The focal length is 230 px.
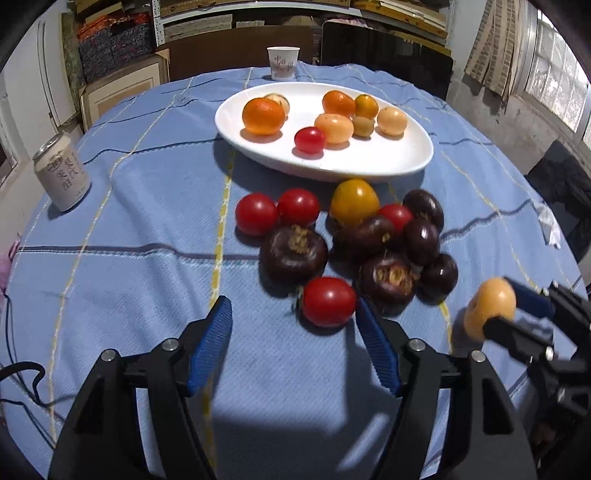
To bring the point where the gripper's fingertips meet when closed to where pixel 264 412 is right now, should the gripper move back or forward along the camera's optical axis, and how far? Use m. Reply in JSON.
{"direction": "back", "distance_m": 0.034}

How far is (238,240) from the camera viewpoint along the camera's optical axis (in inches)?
6.46

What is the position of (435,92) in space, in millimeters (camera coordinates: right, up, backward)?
(1053, 1115, -1140)

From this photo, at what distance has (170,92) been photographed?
1.325 feet

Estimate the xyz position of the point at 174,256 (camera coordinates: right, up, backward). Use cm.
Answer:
(-8.6, -1.0, -15.0)

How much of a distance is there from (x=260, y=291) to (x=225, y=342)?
4.0 cm

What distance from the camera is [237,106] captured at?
247 mm

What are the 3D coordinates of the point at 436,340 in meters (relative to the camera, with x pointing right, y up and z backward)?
(0.097, -0.065, -0.120)

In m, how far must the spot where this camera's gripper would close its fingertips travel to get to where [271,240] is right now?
0.040

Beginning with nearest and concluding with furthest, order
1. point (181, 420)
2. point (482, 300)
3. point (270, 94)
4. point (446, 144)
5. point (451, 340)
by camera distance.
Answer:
point (181, 420) → point (482, 300) → point (451, 340) → point (270, 94) → point (446, 144)

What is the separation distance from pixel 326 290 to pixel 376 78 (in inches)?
26.02

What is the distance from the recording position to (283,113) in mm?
216

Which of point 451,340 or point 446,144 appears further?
point 446,144

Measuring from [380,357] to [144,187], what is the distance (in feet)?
0.803

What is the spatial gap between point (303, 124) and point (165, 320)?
0.260m

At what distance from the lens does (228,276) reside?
5.80 inches

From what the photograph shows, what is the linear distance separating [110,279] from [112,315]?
0.032 meters

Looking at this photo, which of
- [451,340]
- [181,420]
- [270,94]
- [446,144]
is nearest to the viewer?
[181,420]

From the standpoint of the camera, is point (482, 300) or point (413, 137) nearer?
point (482, 300)

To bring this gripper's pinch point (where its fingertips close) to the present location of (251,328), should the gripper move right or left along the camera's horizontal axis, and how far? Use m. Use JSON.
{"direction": "left", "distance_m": 0.024}

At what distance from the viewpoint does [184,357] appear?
6.9 centimetres

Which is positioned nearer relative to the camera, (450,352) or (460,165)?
(450,352)

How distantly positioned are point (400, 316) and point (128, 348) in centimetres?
18.1

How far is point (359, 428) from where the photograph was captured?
0.298ft

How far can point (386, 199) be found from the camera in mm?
197

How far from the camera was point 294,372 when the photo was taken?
0.366 feet

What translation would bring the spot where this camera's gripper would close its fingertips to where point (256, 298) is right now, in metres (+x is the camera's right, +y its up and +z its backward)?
(-0.022, 0.000, -0.009)
